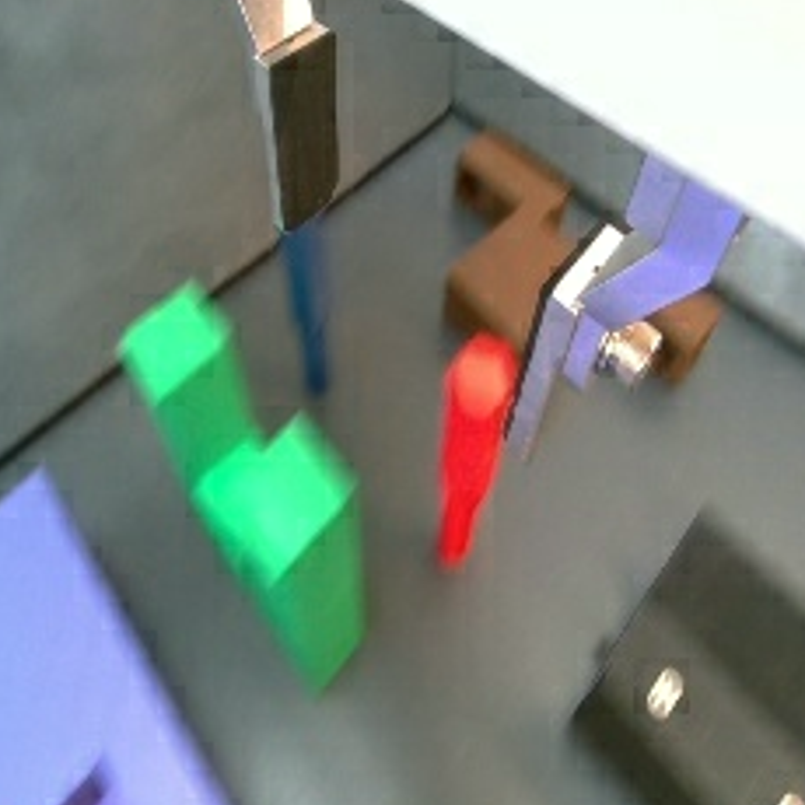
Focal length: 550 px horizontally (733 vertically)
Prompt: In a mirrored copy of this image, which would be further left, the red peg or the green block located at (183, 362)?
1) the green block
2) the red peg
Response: 2)

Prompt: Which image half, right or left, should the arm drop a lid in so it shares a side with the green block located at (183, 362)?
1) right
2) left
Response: 2)

